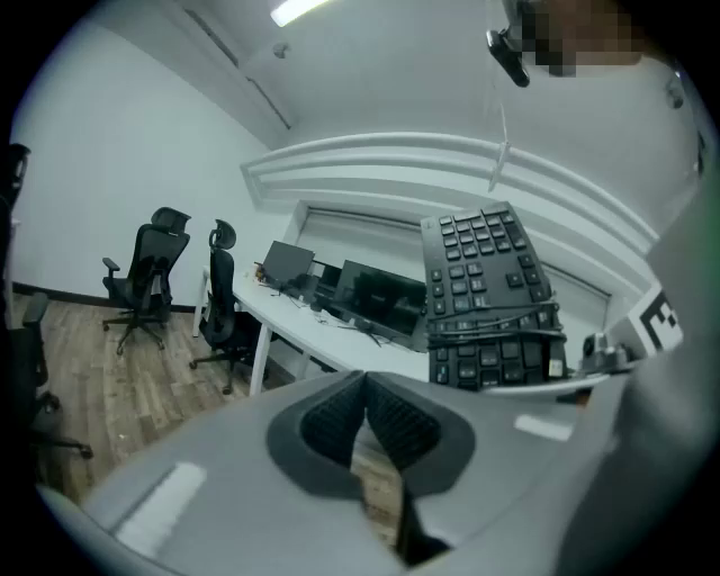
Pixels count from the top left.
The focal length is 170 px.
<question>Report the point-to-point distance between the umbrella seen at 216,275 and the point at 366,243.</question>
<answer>Not found</answer>
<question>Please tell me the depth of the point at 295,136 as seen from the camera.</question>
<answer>About 193 cm</answer>
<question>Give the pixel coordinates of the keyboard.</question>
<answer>488,286</answer>
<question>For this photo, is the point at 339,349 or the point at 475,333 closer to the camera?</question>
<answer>The point at 475,333</answer>
